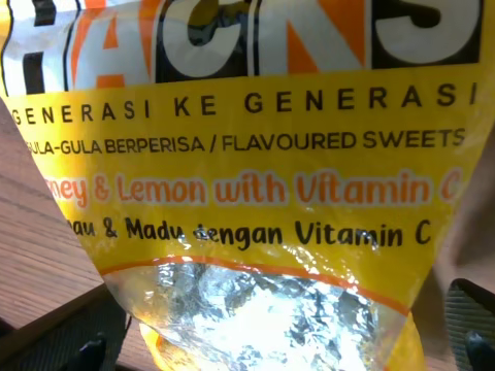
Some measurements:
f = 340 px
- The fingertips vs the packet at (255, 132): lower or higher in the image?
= lower
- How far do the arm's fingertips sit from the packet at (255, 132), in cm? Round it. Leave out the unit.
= 6
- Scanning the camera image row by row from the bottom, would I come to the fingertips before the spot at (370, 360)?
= no
